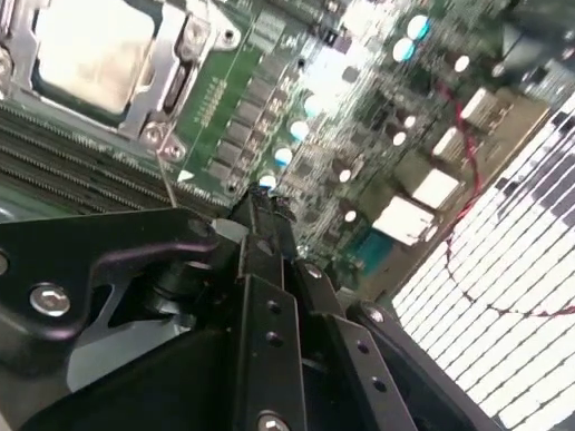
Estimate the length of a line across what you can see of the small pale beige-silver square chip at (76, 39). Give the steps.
Actual size ≈ 4.2 cm
Endpoints: (38, 23), (139, 66)
Size in pixels = √((139 - 38)² + (66 - 23)²) = 110 px
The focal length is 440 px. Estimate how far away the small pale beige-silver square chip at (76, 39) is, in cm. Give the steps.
Depth = focal length · actual size / size in pixels = 440 · 4.2 / 110 = 16.8 cm
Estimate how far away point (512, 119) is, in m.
0.176
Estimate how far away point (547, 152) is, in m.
0.222
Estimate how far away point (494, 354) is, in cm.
14.3
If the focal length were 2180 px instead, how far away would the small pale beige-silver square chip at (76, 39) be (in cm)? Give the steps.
Depth = focal length · actual size / size in pixels = 2180 · 4.2 / 110 = 83.2 cm
